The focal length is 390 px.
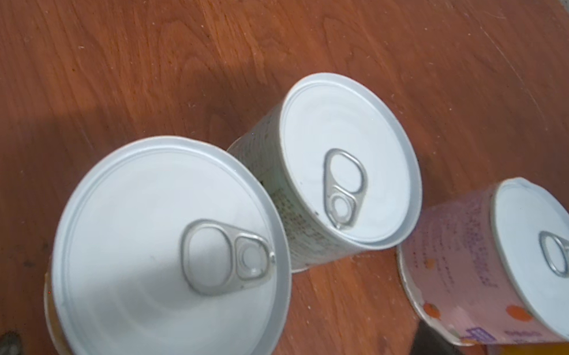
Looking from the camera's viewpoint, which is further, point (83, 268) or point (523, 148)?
point (523, 148)

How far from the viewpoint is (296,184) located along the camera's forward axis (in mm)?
152

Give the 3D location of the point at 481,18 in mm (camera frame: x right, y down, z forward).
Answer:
(210, -165, 449)

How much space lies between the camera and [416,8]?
0.38 metres

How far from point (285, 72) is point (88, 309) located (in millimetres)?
194

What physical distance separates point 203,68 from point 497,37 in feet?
1.20

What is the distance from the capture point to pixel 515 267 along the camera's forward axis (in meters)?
0.21

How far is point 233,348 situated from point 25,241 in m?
0.10

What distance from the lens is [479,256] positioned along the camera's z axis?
21.6 cm

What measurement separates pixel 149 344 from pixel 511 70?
447 millimetres

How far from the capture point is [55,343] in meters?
0.14

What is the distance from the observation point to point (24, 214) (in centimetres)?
14.9

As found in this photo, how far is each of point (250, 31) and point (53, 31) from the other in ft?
0.41

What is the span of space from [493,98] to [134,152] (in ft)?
1.21

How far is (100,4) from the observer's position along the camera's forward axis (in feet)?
0.65

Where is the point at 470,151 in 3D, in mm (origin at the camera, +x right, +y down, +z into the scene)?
(145, -22, 343)

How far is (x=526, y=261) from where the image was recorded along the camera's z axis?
0.713 ft

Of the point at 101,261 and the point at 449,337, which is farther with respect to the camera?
the point at 449,337

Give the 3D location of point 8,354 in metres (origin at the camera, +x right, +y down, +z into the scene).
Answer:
(-0.061, 0.036, 0.081)

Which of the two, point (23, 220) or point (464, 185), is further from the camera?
point (464, 185)

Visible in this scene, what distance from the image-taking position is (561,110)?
45.9 cm

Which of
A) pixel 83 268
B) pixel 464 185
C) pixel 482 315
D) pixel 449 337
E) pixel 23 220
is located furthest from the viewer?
pixel 464 185

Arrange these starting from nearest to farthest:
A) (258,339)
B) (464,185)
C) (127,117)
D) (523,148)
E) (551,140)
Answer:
(258,339) → (127,117) → (464,185) → (523,148) → (551,140)
